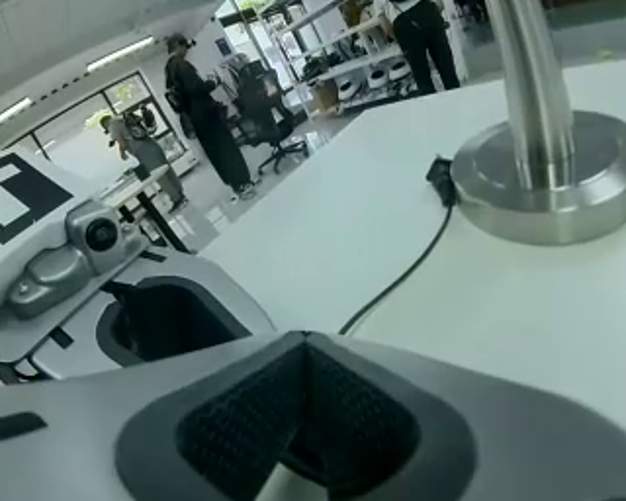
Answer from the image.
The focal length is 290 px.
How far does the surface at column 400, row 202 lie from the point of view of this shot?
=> Approximately 10.8 in.
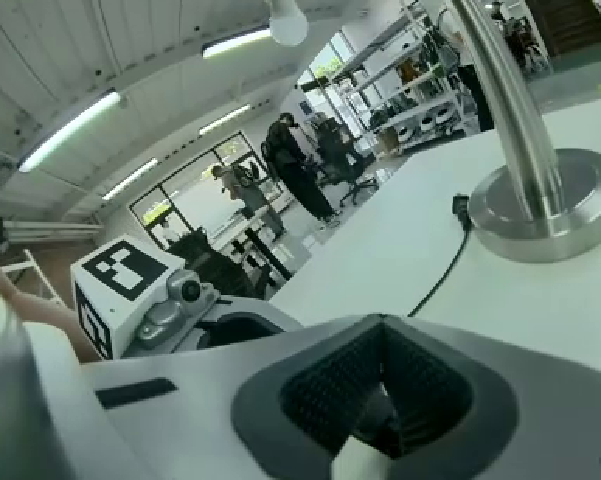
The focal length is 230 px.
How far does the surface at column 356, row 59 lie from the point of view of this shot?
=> Approximately 117.7 in.
